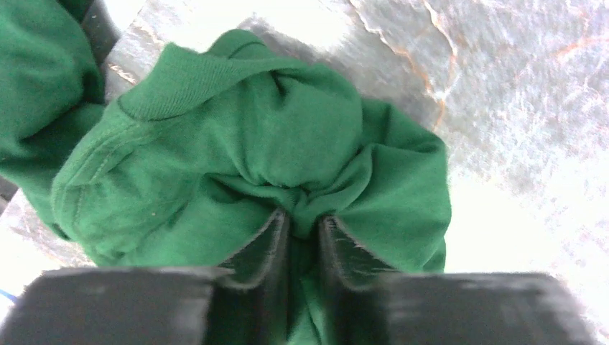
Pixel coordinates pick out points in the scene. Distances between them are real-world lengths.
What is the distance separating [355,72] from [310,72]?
0.028 m

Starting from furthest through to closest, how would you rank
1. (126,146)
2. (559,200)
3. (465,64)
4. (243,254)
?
(559,200) > (465,64) > (126,146) > (243,254)

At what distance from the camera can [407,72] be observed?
0.472 ft

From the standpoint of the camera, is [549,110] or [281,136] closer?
[281,136]

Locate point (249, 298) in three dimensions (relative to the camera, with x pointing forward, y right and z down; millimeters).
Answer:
(43, -8, 18)

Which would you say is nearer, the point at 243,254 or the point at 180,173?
the point at 243,254

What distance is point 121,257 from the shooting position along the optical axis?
5.72 inches

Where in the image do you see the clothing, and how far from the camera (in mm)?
(288, 144), 122 mm

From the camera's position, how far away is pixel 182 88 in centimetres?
10.8

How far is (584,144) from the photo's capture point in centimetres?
15.1

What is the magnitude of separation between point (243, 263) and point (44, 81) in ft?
0.440

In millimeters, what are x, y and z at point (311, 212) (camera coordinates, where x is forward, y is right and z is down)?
(127, 1, 16)

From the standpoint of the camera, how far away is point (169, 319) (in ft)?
0.099

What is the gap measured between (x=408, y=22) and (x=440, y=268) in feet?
0.401

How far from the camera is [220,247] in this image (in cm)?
12.7

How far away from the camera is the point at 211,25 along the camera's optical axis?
5.59 inches

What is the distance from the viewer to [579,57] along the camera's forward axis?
13.4cm

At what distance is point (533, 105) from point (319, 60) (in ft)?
0.338
